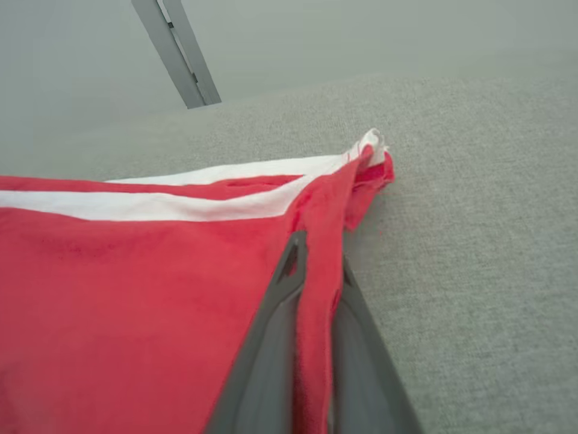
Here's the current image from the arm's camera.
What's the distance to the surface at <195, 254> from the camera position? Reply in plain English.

Looking through the camera, the surface at <195, 254> is about 15.3 centimeters away.

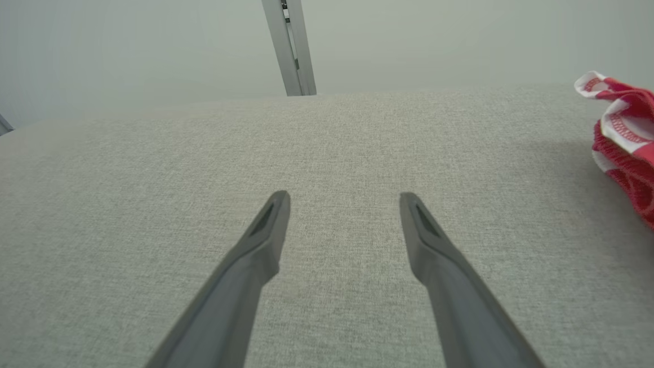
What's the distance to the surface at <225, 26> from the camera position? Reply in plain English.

Looking through the camera, the surface at <225, 26> is about 60.6 centimeters away.

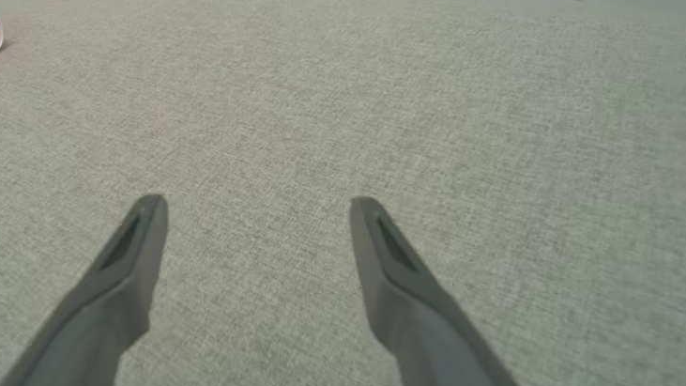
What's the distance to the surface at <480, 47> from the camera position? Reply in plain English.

Looking through the camera, the surface at <480, 47> is about 24.7 centimeters away.

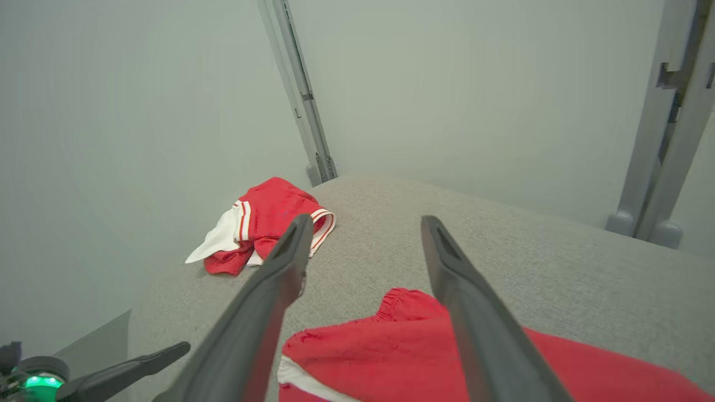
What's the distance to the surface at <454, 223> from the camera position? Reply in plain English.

Looking through the camera, the surface at <454, 223> is about 36.9 centimeters away.

